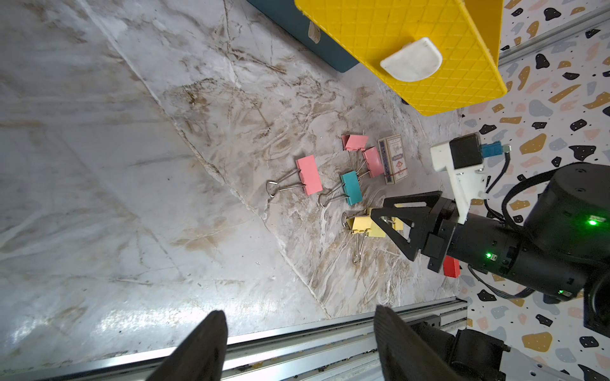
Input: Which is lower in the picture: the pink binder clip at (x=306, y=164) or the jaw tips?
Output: The jaw tips
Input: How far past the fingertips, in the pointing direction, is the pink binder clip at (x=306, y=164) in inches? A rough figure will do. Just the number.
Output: 9
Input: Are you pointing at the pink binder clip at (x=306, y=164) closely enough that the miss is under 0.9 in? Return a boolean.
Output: True
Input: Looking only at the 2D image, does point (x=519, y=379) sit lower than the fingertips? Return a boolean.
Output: True
